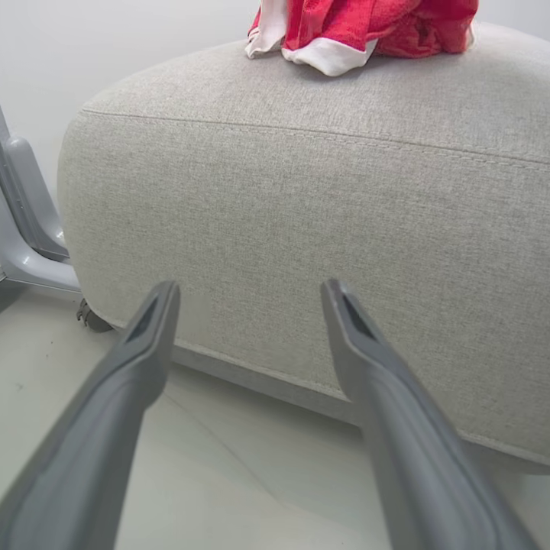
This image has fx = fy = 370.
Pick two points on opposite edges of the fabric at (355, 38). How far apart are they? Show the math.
Physical size ≈ 18.1 cm
Edge pixels: (249, 38), (470, 38)
Apparent size = 470 - 249 = 221 px
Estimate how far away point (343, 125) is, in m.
0.245
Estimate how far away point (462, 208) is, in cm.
21.9
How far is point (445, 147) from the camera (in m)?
0.224
